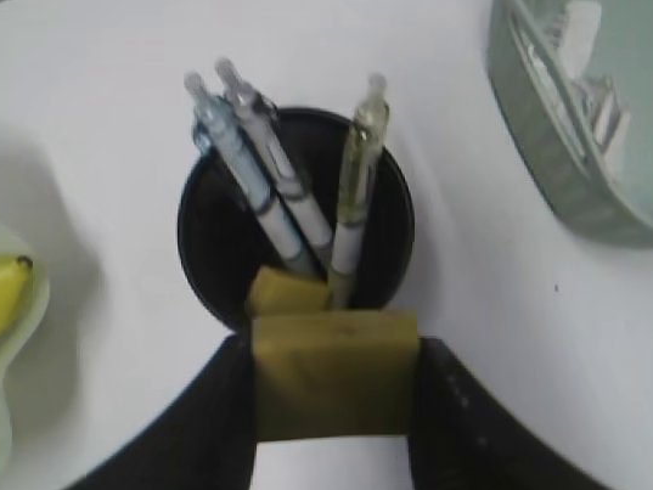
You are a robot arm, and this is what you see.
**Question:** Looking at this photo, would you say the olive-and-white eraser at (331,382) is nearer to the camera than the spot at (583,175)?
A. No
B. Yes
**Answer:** B

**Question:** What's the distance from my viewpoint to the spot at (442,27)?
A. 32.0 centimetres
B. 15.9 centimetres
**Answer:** A

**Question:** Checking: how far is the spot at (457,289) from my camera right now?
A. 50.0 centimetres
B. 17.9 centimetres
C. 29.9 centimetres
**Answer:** C

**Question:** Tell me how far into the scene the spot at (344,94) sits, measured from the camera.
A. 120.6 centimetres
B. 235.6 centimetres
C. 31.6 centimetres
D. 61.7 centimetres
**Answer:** C

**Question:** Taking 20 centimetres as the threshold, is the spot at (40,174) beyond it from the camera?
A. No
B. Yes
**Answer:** B

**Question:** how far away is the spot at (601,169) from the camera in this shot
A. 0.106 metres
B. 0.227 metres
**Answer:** B

